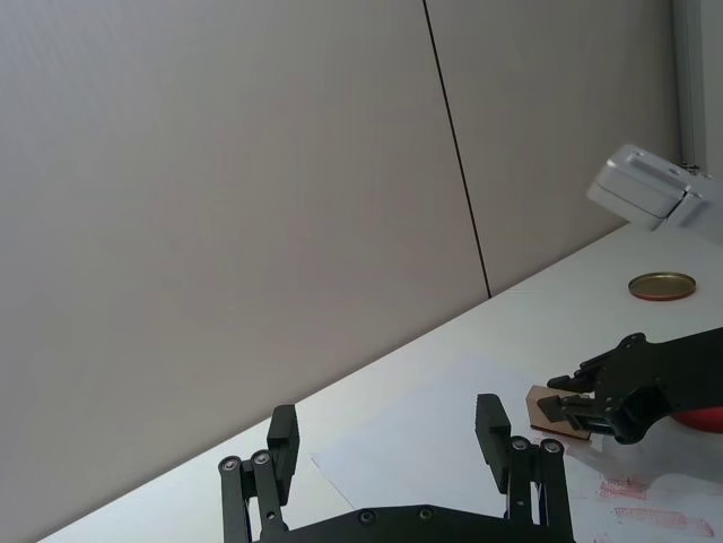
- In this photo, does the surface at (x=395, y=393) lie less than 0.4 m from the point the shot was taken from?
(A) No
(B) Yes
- (A) No
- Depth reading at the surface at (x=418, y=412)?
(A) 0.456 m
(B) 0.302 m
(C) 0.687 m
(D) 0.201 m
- (A) 0.456 m
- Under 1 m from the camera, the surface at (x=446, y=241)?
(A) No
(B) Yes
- (B) Yes
